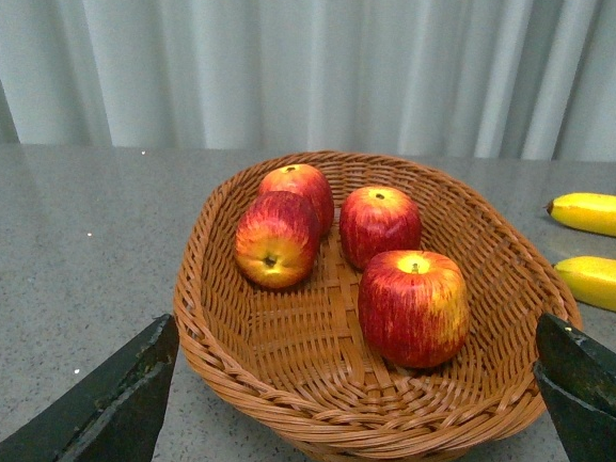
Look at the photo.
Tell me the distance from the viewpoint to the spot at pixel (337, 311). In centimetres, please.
~32.2 centimetres.
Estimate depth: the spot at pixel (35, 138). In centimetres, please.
~67.9 centimetres.
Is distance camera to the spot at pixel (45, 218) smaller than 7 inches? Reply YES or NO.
NO.
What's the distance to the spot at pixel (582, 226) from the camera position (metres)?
~0.450 metres.
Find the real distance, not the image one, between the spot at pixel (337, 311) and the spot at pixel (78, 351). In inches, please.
~7.3 inches.
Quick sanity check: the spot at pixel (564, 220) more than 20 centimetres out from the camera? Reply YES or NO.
YES.
